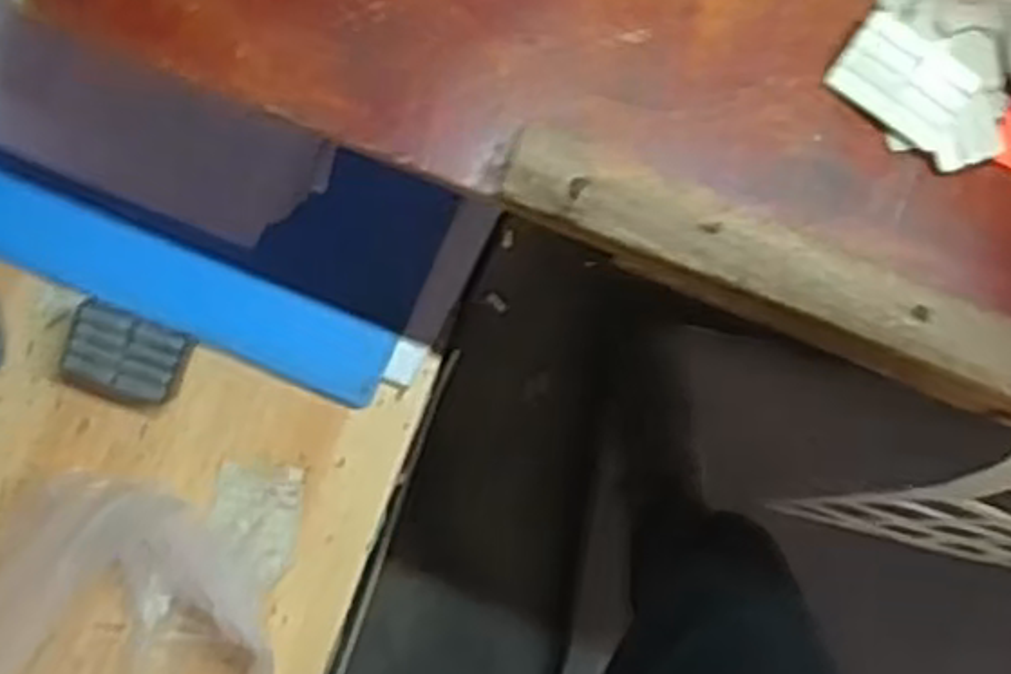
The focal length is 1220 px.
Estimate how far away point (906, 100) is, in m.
0.526
